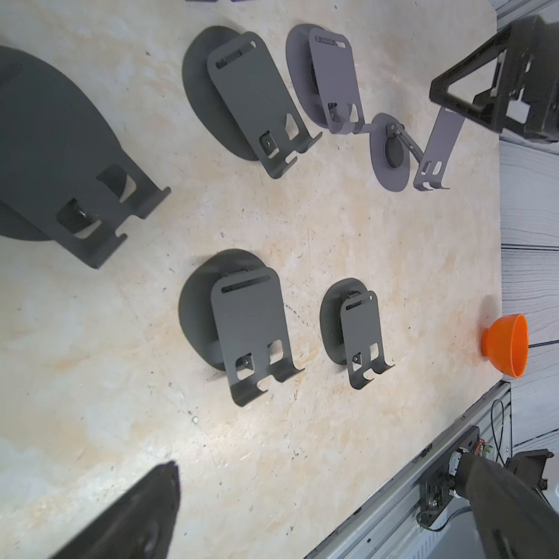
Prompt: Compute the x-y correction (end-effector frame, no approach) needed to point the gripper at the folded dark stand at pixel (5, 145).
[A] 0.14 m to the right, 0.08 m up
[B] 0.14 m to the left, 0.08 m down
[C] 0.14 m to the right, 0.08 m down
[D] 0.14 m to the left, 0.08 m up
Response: D

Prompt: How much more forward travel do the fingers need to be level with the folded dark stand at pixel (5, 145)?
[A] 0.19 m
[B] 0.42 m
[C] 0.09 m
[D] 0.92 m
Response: C

